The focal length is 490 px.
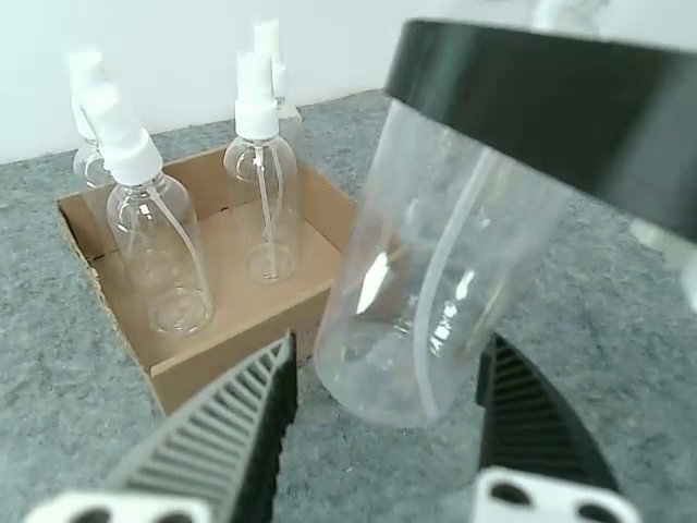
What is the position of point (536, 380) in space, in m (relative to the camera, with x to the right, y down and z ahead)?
(0.041, 0.025, 0.107)

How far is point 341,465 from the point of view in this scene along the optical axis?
0.983 ft

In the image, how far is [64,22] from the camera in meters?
0.449

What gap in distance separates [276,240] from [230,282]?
6.1cm

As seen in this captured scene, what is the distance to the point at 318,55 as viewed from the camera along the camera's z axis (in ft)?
1.925

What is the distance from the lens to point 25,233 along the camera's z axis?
42.4 centimetres

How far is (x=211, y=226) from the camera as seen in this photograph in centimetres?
46.6

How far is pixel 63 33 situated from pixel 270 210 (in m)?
0.278

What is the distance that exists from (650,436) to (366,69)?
0.506 meters

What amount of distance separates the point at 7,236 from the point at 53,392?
0.172 meters

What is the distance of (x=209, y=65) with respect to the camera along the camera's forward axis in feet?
1.766

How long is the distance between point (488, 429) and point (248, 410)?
4.6 centimetres

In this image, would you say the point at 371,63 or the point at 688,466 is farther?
the point at 371,63

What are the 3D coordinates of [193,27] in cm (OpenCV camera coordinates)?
(-15.9, -24.3, 50.5)

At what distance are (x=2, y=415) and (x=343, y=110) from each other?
469 mm

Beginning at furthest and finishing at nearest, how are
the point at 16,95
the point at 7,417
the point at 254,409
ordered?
the point at 16,95 → the point at 7,417 → the point at 254,409

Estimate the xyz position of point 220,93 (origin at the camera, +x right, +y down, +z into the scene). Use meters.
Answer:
(-0.147, -0.198, 0.566)

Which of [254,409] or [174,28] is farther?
[174,28]

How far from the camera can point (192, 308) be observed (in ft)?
1.241

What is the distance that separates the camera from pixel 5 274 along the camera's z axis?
392 millimetres

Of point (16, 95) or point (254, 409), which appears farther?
point (16, 95)

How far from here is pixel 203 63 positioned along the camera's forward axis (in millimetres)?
534

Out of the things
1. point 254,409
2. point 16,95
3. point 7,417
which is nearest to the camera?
point 254,409
